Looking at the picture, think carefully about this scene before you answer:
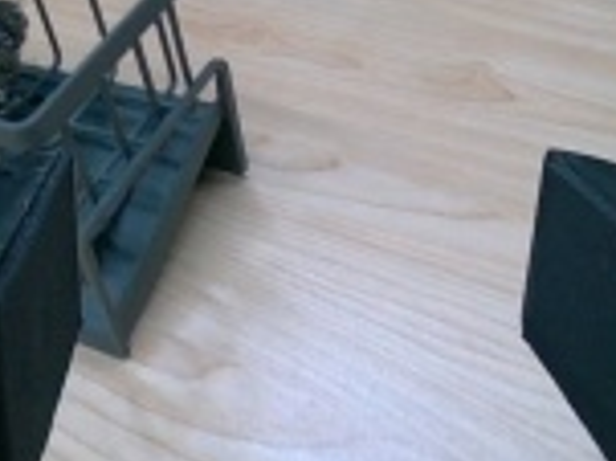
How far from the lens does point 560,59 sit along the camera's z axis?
37.5 centimetres

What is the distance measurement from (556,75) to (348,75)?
0.085m

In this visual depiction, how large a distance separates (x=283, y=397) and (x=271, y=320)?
3.0 cm

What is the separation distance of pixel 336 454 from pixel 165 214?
0.323 feet

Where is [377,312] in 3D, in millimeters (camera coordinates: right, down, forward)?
(22, 27, 300)

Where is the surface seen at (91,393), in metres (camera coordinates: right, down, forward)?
(-0.072, 0.054, 0.291)

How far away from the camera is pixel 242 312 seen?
306mm

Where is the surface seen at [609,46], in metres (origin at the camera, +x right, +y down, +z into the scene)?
(0.125, -0.077, 0.377)

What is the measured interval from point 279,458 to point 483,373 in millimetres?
68

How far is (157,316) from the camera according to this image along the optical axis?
0.309 metres

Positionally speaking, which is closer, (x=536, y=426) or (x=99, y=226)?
(x=536, y=426)

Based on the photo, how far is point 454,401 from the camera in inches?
10.85

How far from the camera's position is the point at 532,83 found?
367mm

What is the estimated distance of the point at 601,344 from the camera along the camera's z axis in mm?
89

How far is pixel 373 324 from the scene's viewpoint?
0.297 metres

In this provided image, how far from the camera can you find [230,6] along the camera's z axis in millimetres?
430

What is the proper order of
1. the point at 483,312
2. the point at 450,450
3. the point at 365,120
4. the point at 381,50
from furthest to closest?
the point at 381,50
the point at 365,120
the point at 483,312
the point at 450,450

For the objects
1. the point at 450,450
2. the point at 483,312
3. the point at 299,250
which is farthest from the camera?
the point at 299,250

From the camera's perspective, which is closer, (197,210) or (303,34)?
(197,210)

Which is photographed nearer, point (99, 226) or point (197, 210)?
point (99, 226)

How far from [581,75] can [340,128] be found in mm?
100

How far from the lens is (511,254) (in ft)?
1.017

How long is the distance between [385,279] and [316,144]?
0.074 m
